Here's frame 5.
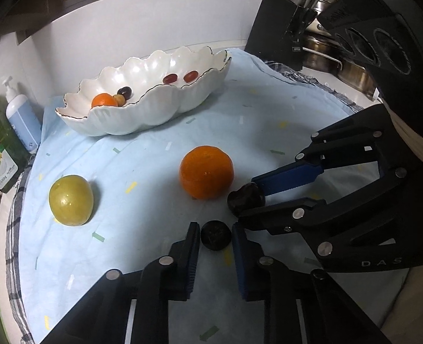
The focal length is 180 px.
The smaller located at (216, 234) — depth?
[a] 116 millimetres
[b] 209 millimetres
a
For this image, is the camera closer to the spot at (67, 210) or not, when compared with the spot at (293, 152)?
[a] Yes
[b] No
a
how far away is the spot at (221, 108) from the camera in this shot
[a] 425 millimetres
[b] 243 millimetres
b
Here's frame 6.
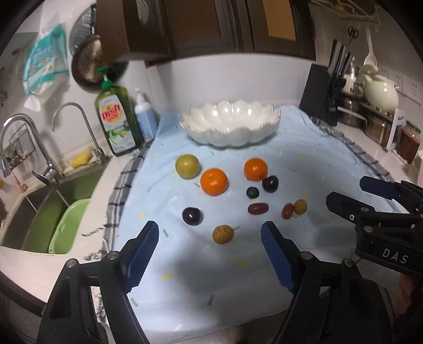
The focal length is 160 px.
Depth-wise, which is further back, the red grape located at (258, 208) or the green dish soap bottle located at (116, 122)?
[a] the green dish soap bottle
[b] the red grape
a
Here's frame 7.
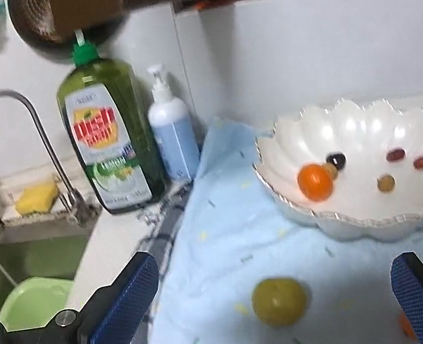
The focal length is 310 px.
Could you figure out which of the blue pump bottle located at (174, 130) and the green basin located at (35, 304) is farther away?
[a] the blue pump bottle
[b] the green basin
b
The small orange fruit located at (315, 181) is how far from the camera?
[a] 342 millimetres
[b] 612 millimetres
a
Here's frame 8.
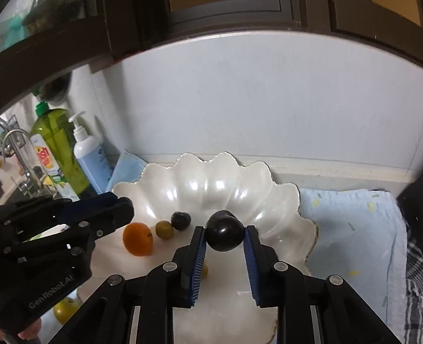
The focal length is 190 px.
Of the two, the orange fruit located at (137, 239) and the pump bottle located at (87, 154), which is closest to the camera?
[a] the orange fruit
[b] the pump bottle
a
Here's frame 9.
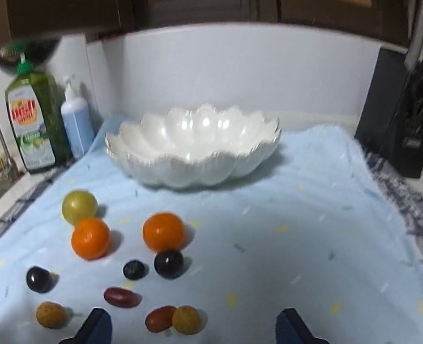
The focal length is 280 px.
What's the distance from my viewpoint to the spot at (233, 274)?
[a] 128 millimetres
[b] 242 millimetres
b
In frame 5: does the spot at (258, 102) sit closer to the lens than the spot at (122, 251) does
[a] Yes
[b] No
b
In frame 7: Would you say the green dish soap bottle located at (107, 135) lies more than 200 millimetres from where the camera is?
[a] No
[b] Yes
b
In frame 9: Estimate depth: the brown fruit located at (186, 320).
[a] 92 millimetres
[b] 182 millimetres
b
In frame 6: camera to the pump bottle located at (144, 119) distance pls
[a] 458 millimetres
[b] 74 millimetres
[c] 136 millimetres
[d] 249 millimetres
a
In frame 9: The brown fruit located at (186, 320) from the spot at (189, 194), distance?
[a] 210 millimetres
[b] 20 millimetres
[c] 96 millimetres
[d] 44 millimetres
a
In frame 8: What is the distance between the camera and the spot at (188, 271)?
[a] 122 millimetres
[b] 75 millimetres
b
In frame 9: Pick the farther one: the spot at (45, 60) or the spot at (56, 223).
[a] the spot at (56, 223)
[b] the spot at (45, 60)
b
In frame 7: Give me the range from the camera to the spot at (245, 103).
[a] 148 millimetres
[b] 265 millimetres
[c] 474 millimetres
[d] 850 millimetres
c
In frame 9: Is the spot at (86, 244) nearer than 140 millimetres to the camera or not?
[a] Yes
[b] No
b
